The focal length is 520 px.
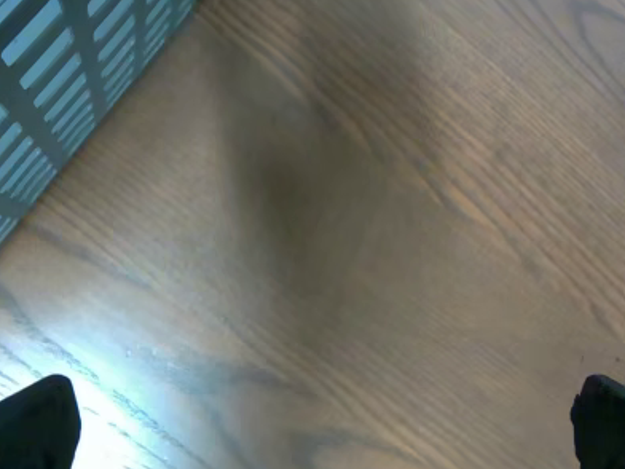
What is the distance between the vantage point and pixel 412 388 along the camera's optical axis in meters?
0.41

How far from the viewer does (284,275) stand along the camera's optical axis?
1.280 ft

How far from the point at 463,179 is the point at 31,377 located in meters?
0.35

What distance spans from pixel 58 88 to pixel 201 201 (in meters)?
0.16

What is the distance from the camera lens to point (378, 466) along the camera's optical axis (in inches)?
15.42

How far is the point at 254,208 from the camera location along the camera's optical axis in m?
0.39

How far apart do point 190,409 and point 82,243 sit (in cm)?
13.7

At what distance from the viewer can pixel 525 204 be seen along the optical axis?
44.6cm

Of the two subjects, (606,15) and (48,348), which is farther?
(606,15)

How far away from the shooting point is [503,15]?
0.46 metres

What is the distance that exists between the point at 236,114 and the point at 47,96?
0.593 ft

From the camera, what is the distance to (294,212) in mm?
397

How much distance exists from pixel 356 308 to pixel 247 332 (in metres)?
0.09

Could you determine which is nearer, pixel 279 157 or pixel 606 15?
pixel 279 157

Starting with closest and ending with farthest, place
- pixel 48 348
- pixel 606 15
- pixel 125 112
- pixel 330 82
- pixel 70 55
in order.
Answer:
pixel 70 55, pixel 48 348, pixel 125 112, pixel 330 82, pixel 606 15

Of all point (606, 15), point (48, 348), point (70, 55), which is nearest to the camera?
point (70, 55)

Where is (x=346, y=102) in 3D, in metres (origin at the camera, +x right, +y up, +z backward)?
(0.028, 0.107, -0.417)

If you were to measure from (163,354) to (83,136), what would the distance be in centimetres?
15.6

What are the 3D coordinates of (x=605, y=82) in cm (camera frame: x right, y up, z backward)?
(27.9, 14.5, -48.2)

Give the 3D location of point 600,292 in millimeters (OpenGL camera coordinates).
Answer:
(256, -52, -455)

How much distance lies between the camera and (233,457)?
1.207 ft

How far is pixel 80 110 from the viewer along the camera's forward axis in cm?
28.9

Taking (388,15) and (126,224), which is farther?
(388,15)
